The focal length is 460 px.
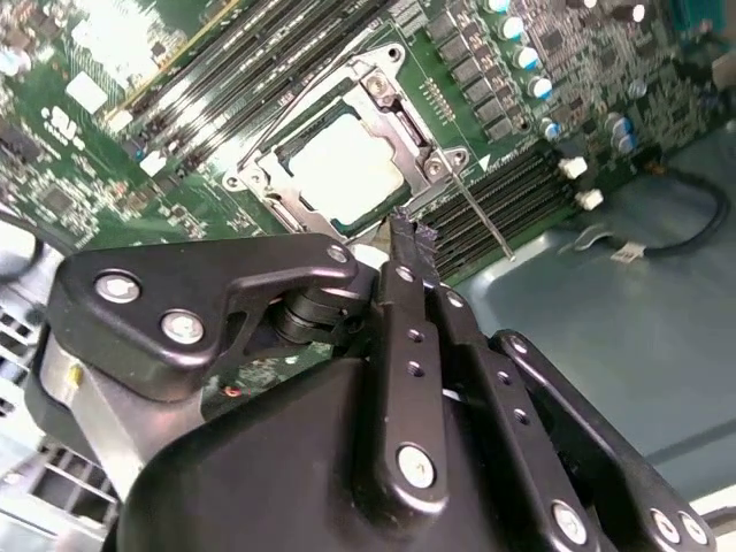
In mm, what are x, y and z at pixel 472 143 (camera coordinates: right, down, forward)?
(50, -61, 215)

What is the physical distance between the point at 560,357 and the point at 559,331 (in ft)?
0.045

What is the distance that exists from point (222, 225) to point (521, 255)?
0.158 m

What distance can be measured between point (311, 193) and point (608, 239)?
14.3 cm

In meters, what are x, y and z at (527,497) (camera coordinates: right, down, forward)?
(0.023, 0.033, 0.066)

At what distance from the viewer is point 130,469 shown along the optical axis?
62 millimetres

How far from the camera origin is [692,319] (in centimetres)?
16.5

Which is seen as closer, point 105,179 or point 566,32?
point 566,32

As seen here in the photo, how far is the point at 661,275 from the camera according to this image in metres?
0.184

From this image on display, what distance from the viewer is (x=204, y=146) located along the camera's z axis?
20.7 centimetres

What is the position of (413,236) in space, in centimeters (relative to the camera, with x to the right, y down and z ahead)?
(1.5, -1.2, 14.7)

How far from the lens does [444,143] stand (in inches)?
8.43

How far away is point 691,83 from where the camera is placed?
204 millimetres

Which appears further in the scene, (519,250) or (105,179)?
(519,250)

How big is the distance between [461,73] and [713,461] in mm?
164

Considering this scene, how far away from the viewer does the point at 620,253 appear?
0.673 ft

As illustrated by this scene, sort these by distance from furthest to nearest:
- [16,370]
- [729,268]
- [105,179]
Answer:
[16,370]
[105,179]
[729,268]

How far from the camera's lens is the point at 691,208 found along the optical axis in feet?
0.637

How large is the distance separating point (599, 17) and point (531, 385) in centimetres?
16.7

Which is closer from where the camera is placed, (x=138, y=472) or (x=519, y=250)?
(x=138, y=472)

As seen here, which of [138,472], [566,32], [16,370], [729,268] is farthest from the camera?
[16,370]

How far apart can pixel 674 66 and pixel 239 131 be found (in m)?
0.195

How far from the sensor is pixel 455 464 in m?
0.074
